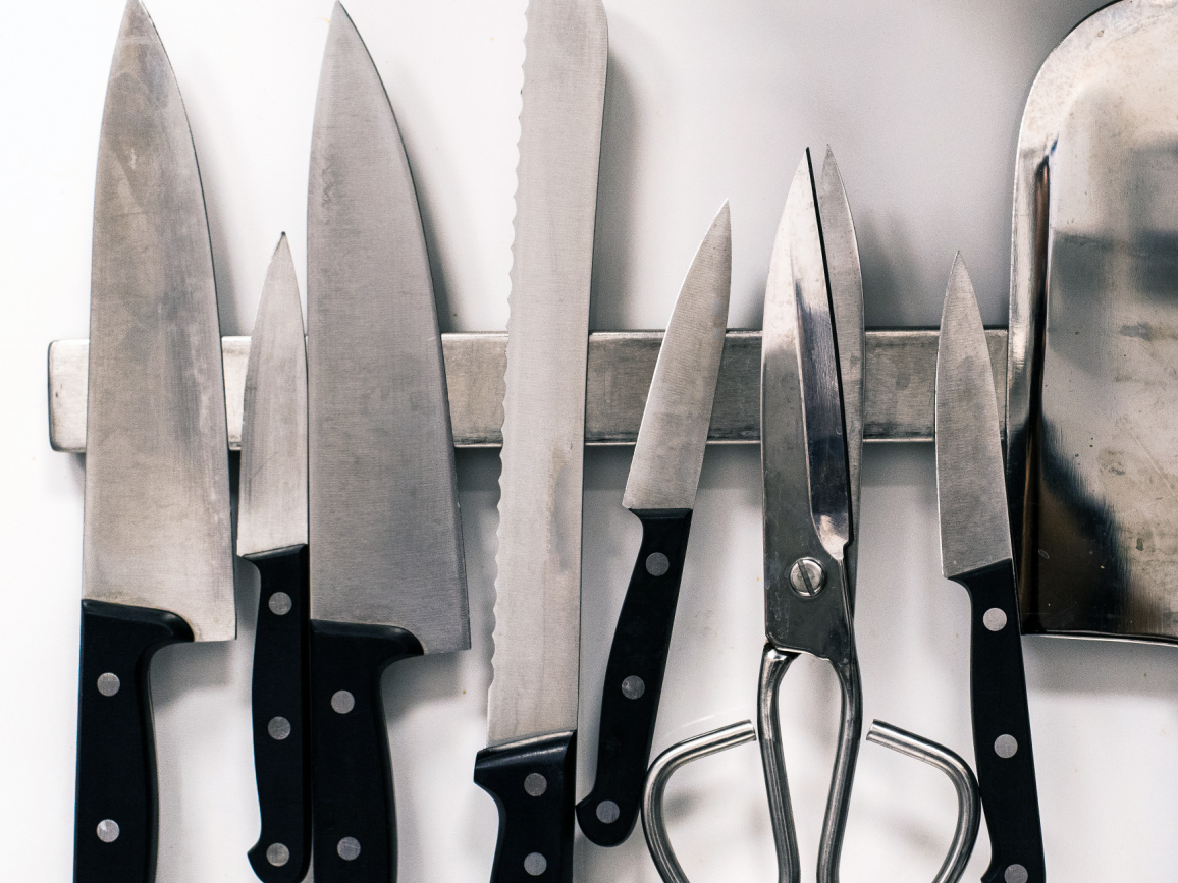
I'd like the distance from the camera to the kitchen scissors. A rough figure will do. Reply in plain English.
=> It's roughly 15 inches from the lens.
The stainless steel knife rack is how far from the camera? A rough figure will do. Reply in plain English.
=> Estimated at 16 inches.
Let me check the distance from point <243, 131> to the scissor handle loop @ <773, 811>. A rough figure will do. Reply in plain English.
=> About 11 inches apart.
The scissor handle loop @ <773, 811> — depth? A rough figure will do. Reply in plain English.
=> Approximately 15 inches.
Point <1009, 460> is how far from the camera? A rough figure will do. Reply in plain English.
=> 16 inches from the camera.
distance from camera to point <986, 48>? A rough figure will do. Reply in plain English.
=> Approximately 16 inches.
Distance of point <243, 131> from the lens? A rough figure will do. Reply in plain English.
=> Estimated at 17 inches.
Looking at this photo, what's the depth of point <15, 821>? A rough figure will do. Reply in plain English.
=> Somewhere near 17 inches.
